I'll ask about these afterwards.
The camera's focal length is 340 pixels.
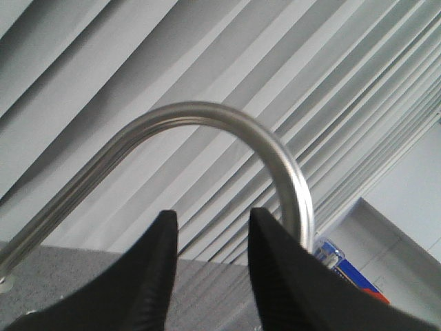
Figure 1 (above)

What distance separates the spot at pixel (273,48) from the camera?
Depth: 25.4 inches.
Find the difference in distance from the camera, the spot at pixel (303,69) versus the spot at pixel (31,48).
Roughly 15.7 inches farther from the camera.
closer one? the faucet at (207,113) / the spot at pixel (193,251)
The faucet at (207,113).
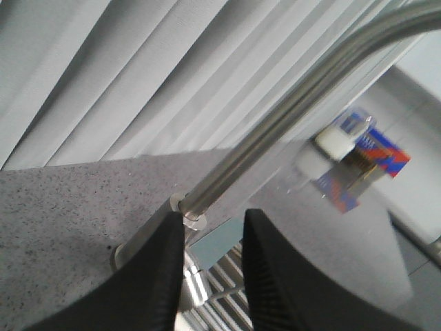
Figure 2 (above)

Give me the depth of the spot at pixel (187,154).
Depth: 26.2 inches.
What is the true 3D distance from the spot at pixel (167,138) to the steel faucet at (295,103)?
roughly 12.9 inches
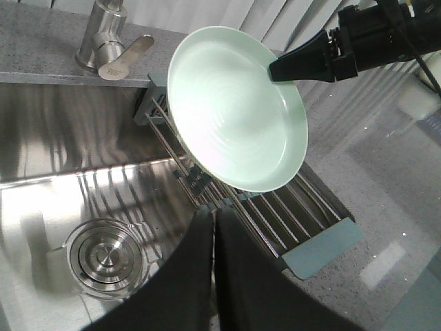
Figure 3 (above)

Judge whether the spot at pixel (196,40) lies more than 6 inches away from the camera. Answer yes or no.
Yes.
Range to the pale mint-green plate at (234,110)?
15.1 inches or so.
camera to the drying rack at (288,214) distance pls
I'd say 22.7 inches.
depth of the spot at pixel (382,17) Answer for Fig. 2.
About 9.1 inches from the camera.
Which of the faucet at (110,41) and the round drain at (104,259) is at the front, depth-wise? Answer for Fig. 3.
Going with the faucet.
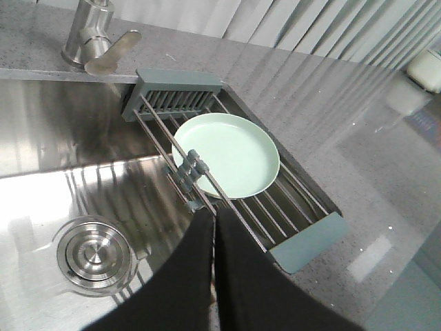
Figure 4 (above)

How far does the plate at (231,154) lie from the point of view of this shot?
I'd say 23.4 inches.
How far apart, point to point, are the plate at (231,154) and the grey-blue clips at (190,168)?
About 4.7 inches.
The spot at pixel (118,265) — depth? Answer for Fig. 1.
About 3.3 inches.
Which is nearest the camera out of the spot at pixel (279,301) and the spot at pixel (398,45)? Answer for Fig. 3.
The spot at pixel (279,301) is closer.
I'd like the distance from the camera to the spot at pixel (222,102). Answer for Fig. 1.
About 25.4 inches from the camera.
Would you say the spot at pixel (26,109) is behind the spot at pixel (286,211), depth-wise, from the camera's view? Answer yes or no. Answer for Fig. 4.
No.
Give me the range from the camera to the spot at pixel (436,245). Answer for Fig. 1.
Roughly 78.6 inches from the viewpoint.
